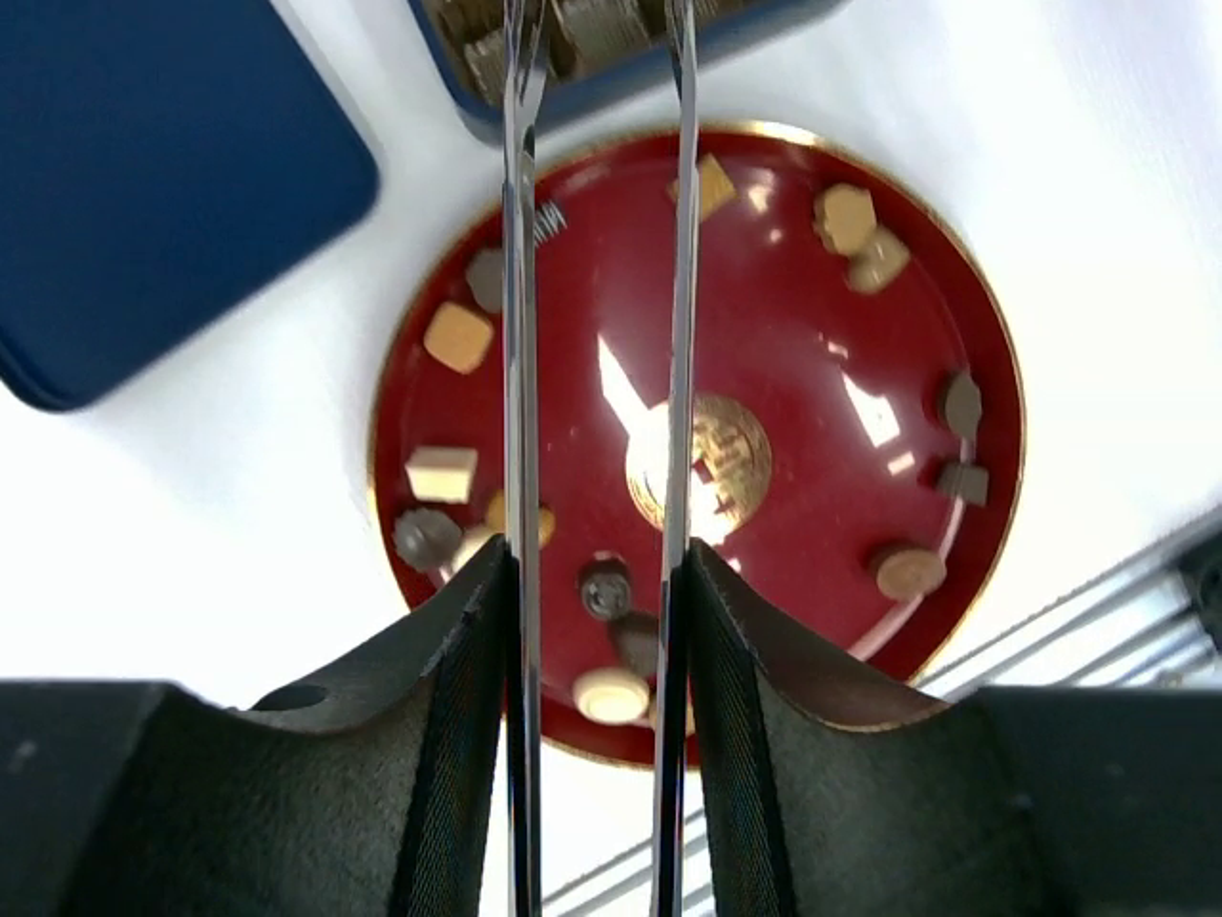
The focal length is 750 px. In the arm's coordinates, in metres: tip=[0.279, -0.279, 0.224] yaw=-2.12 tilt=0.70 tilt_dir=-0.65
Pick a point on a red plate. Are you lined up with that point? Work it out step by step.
Red plate: at (821, 377)
Where the gripper would land, going straight down: (564, 422)
Error right in the picture ≈ 0.122 m
Error up in the picture ≈ 0.021 m
Picture right, in the arm's axes = (cos(yaw), sin(yaw)) = (cos(-2.12), sin(-2.12)) = (-0.522, -0.853)
Picture up, in the arm's axes = (-sin(yaw), cos(yaw)) = (0.853, -0.522)
Move = error right · picture right + error up · picture up = 0.122 · (-0.522, -0.853) + 0.021 · (0.853, -0.522) = (-0.046, -0.115) m
Target = tip + move = (0.279, -0.279) + (-0.046, -0.115) = (0.233, -0.394) m
Distance to move = √((-0.046)² + (-0.115)²) = 0.124 m
Lined up (within 0.02 m)? 0.124 ≥ 0.02, so no
